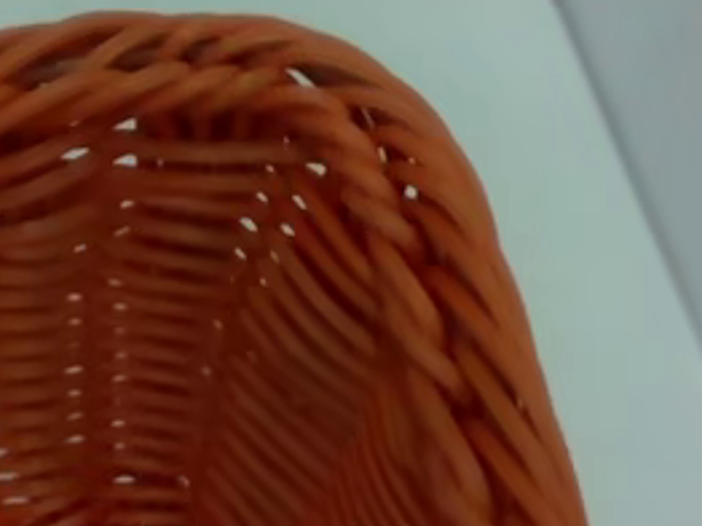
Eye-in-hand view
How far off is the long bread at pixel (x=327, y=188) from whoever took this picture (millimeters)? Not in this picture.
Along the viewing direction, how far away is the basket at pixel (x=4, y=473) (millimeters)? 295 millimeters.
